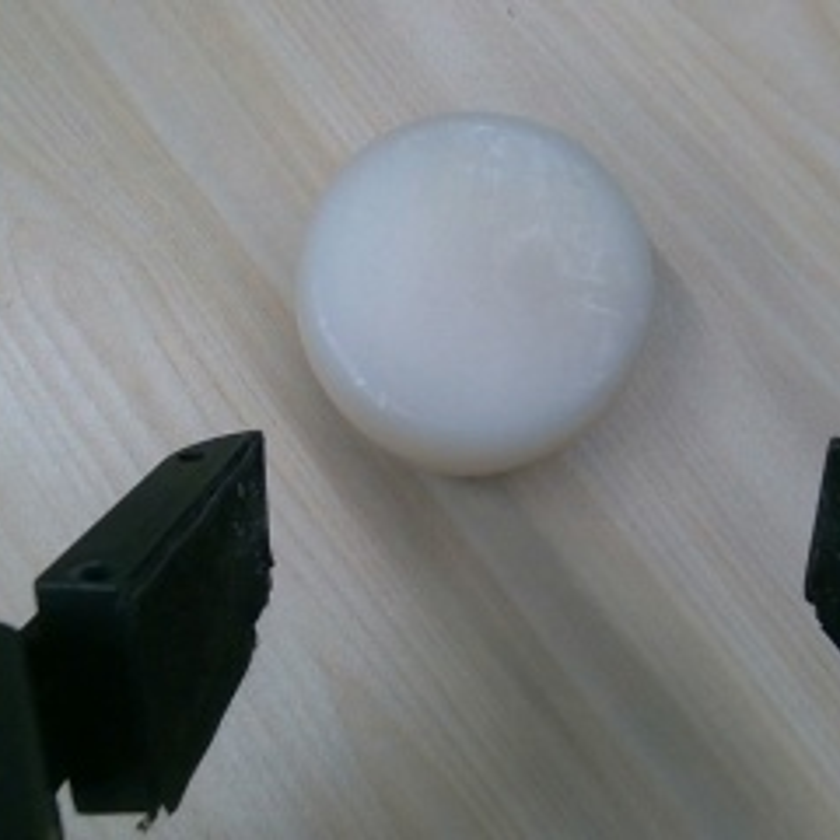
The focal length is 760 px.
[request] Can the hand, opened 14 cm, get around the soap bar?
[reply] Yes.
